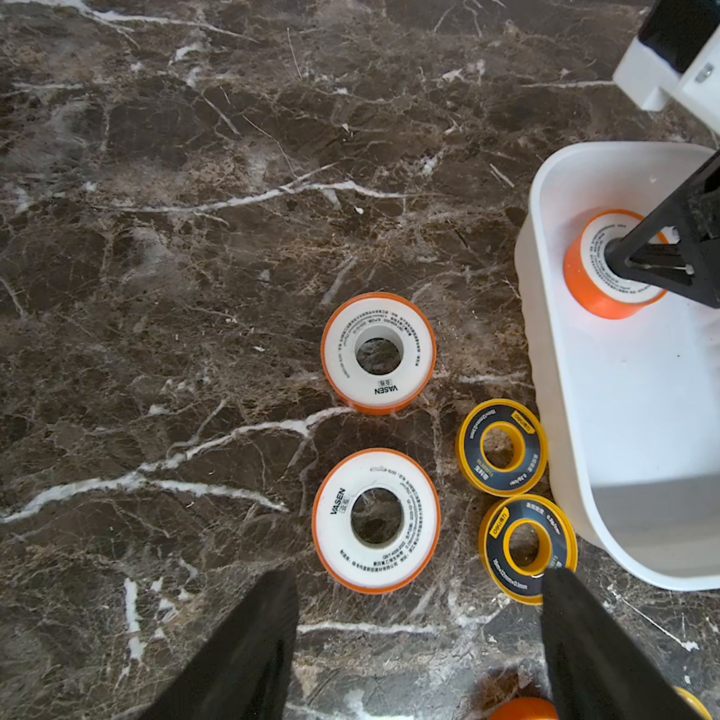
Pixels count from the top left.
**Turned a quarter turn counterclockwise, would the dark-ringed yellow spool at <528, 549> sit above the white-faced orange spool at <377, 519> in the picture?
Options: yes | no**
yes

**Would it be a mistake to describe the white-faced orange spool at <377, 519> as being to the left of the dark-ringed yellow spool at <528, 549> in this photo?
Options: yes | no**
no

